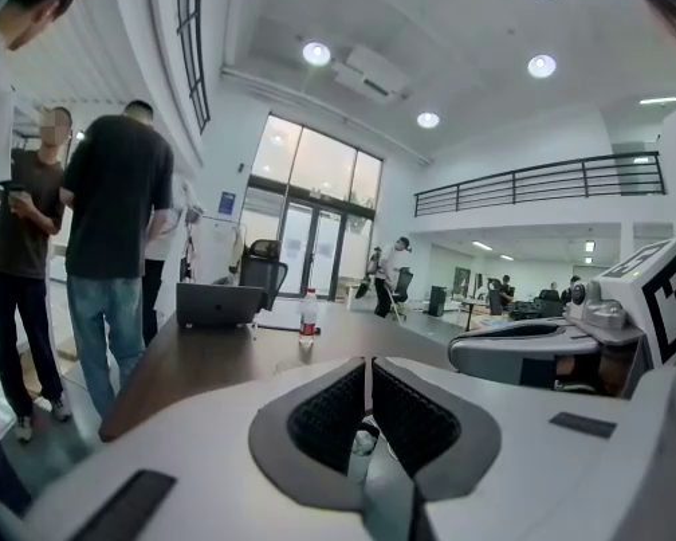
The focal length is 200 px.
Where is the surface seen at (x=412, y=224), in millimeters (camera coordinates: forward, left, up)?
(5641, -2192, 1356)

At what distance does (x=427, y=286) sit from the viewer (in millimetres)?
5976

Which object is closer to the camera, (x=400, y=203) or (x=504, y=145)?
(x=504, y=145)

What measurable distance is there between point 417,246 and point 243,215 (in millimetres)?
4717

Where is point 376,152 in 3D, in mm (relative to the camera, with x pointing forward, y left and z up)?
(5095, -1009, 3326)

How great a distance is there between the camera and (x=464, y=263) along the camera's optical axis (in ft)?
18.695

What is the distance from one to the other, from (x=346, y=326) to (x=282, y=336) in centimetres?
37.8

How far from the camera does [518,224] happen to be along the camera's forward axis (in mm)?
3080

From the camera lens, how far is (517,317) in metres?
1.210

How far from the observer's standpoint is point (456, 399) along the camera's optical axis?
5.5 centimetres

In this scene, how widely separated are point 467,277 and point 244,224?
6.247 metres

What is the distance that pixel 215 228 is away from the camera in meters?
3.520

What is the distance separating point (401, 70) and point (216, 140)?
4.068m

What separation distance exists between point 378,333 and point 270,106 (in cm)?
516.9

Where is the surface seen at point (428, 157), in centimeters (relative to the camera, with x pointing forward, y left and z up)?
(524.3, -268.7, 344.7)

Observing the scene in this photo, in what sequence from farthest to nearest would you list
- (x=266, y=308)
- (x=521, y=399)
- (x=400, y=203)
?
(x=400, y=203) > (x=266, y=308) > (x=521, y=399)

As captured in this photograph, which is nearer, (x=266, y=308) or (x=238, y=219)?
(x=266, y=308)

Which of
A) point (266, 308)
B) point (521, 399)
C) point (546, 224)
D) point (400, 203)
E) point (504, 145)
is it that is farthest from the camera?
point (400, 203)

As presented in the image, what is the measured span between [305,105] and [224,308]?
5.051 meters

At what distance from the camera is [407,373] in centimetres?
8.2

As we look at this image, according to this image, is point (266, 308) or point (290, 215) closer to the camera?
point (266, 308)

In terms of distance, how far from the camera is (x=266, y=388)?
0.236 feet

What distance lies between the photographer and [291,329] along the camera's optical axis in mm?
912
